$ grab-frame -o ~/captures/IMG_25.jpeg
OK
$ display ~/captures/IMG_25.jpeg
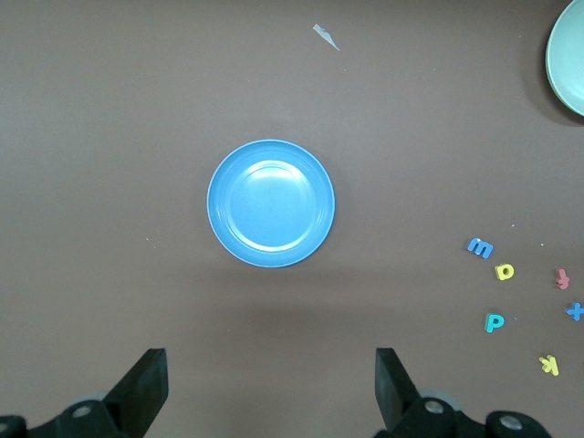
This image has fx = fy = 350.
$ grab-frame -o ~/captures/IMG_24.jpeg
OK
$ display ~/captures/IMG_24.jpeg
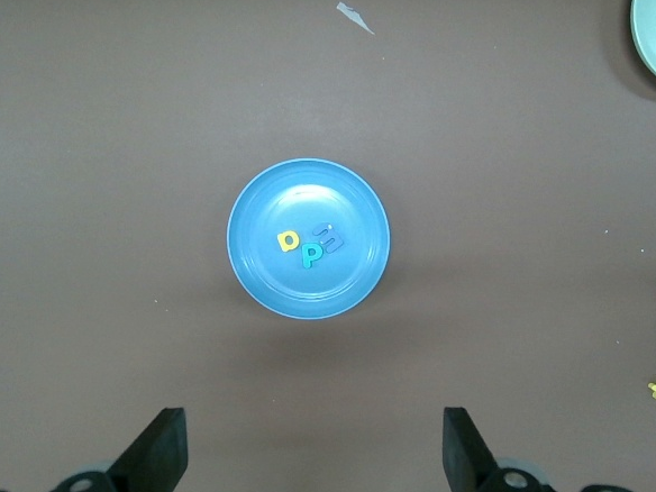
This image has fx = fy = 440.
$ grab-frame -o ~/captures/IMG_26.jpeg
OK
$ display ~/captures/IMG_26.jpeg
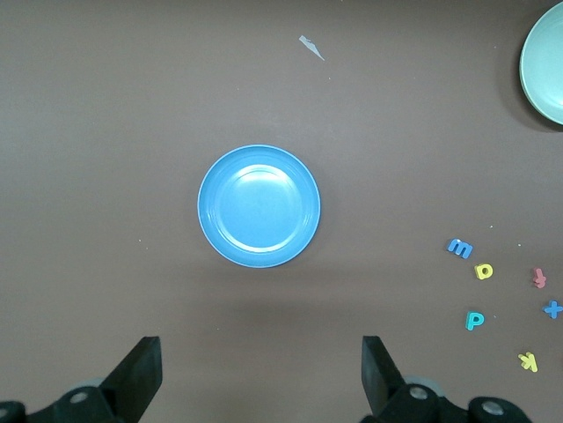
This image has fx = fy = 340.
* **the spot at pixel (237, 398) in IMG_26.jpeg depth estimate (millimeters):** 599
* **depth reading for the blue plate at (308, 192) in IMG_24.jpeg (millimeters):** 543
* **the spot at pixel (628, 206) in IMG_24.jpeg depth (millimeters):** 550
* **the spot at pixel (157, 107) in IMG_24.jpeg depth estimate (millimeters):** 538
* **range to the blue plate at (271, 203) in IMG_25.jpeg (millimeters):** 563
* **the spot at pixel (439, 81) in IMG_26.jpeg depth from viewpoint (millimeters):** 552
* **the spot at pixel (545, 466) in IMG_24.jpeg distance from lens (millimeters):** 597
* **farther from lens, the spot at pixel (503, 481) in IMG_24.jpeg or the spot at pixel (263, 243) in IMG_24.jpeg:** spot at pixel (263, 243) in IMG_24.jpeg
